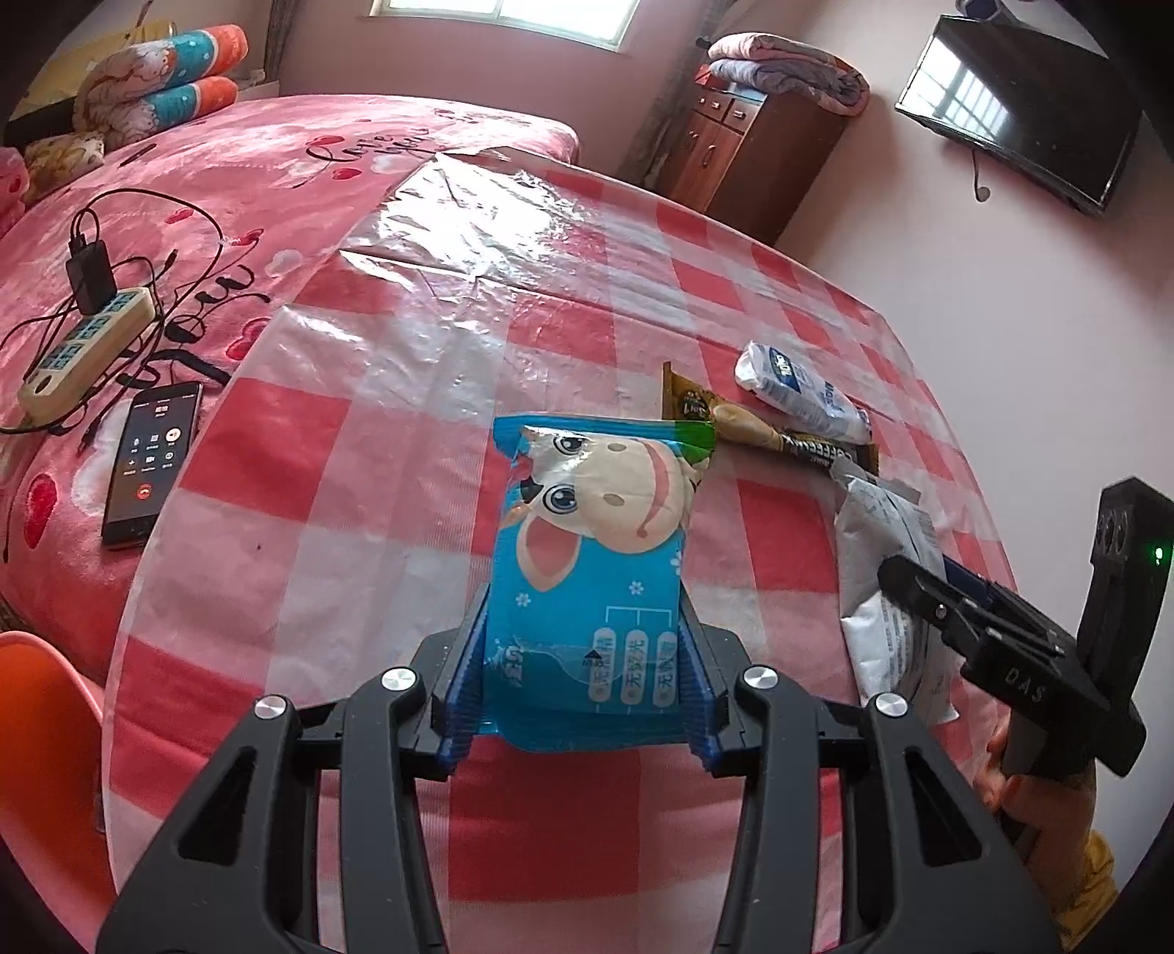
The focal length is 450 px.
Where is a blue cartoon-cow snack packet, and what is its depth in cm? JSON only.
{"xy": [585, 584], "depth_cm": 10.3}
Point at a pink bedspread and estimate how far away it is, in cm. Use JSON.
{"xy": [287, 173], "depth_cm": 47.2}
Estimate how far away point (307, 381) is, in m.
0.156
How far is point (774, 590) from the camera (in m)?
0.173
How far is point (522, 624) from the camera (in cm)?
9.9
